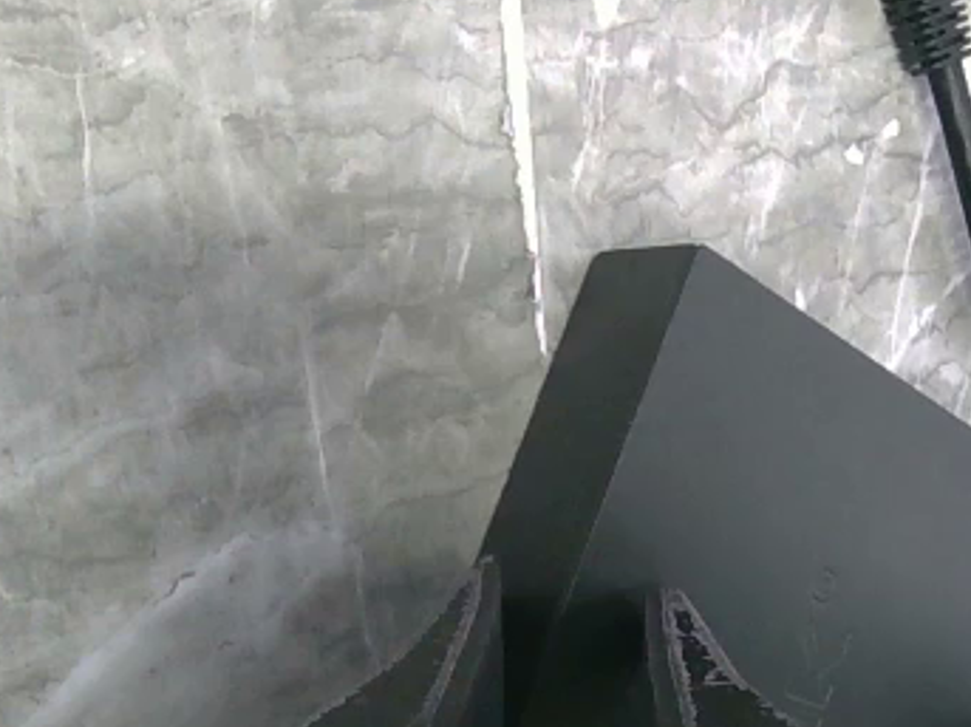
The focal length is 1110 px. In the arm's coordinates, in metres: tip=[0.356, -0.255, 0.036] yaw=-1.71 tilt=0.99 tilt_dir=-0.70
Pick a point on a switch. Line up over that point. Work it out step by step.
Switch: pixel (822, 538)
Spot straight below the gripper: (589, 613)
Offset right in the image ~ 0.042 m
Offset up in the image ~ 0.007 m
Image right, in the arm's axes = (cos(yaw), sin(yaw)) = (cos(-1.71), sin(-1.71)) = (-0.139, -0.990)
Image up, in the arm's axes = (-sin(yaw), cos(yaw)) = (0.990, -0.139)
Move = offset right * image right + offset up * image up = 0.042 * (-0.139, -0.990) + 0.007 * (0.990, -0.139) = (0.001, -0.043) m
Goal = tip + move = (0.356, -0.255) + (0.001, -0.043) = (0.357, -0.298) m
Length of the move = sqrt(0.001**2 + (-0.043)**2) = 0.043 m
Already lined up (within 0.02 m)? 0.043 >= 0.02, so no
